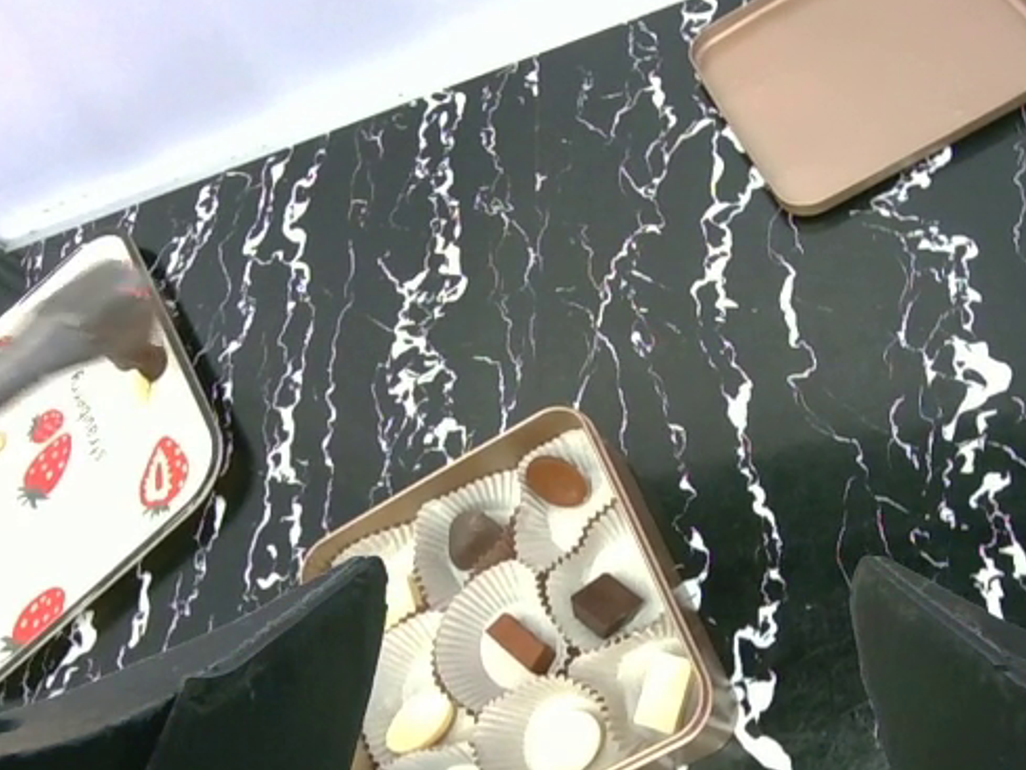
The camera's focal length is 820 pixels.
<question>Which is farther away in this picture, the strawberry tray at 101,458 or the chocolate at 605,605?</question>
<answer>strawberry tray</answer>
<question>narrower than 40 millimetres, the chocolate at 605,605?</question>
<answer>Yes.</answer>
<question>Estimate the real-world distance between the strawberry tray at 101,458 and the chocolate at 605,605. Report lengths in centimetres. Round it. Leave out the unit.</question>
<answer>45</answer>
